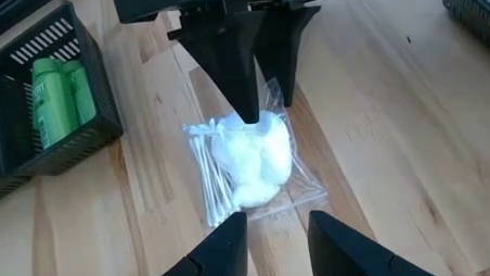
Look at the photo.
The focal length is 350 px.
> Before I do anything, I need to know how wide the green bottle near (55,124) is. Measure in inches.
Around 1.4 inches, I'd say.
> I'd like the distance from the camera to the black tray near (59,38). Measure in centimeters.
37.3 centimeters or so.
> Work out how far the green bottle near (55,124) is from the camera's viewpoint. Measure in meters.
0.319 meters from the camera.
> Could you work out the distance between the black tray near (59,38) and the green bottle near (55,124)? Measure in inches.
My estimate is 4.5 inches.
